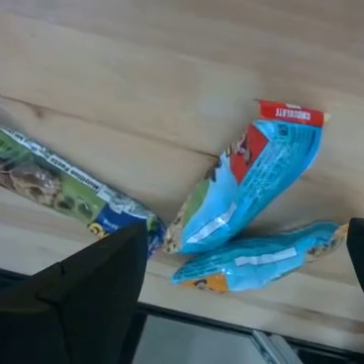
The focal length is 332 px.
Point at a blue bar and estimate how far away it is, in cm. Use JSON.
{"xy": [257, 257], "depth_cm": 18.8}
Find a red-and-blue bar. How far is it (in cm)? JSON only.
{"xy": [252, 182], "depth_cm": 15.0}
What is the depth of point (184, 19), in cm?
13.3
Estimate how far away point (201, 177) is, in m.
0.188
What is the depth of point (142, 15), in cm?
13.4
